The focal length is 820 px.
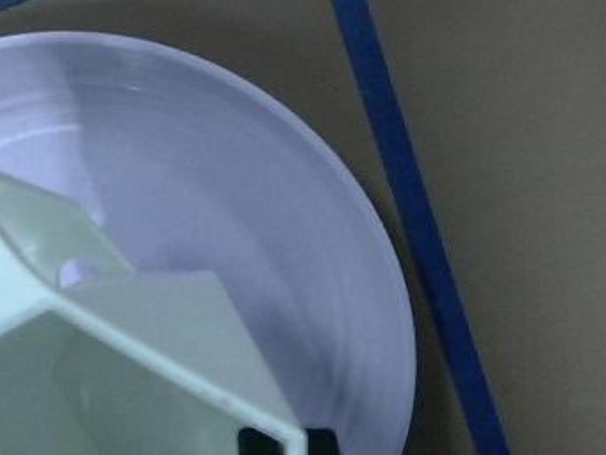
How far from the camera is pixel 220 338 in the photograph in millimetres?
166

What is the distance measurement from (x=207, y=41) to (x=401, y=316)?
0.099 m

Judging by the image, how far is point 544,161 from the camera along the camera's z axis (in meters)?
0.256

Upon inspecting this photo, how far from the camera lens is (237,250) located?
0.843 ft

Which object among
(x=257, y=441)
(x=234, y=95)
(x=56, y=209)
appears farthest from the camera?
(x=234, y=95)

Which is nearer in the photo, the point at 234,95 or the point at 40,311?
the point at 40,311

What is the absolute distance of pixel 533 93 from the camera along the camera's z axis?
25.0 cm

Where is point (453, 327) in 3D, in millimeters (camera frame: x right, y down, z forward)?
(48, 32, 271)

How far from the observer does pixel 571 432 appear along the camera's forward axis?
0.282 m

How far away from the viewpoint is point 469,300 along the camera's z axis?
0.881 feet

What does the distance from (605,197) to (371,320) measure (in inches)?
3.19

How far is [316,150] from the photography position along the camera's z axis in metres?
0.230

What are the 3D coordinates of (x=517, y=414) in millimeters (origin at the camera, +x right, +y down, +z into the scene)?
(69, 61, 280)

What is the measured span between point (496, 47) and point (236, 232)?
96mm

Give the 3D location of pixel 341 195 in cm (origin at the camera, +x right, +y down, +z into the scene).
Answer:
(1.1, -0.9, 23.9)

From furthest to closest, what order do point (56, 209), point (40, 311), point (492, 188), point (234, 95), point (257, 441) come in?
1. point (492, 188)
2. point (234, 95)
3. point (56, 209)
4. point (257, 441)
5. point (40, 311)

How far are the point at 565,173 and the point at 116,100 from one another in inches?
5.40

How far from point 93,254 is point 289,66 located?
8.3 cm

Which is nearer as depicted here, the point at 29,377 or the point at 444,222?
the point at 29,377

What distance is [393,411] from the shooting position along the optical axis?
0.252 m

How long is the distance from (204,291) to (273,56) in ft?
0.281

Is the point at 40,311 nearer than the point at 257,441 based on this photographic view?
Yes

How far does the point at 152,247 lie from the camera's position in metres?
0.257
